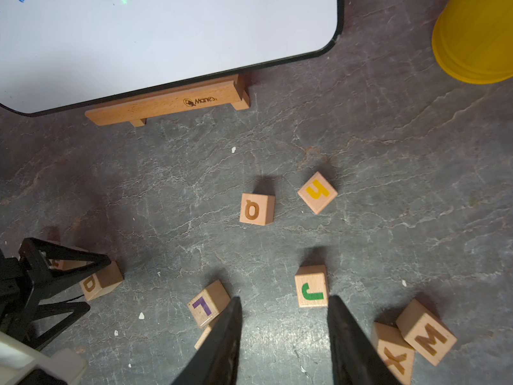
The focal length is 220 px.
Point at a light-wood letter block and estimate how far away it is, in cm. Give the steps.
Location: (426, 333)
Edge pixels: (412, 346), (437, 317)
Span in pixels = sqrt((437 - 412)**2 + (346 - 317)**2) = 38 px
Actual span ~ 3.2 cm
Depth = focal length * actual span / span in pixels = 220 * 3.2 / 38 = 18.5 cm
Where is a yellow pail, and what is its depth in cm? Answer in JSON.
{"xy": [492, 36], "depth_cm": 16.4}
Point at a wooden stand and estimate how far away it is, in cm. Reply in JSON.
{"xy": [225, 90], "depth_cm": 21.3}
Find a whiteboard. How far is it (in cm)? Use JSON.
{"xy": [67, 52], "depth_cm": 21.1}
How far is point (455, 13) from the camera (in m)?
0.18
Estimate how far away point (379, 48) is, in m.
0.24
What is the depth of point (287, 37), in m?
0.19
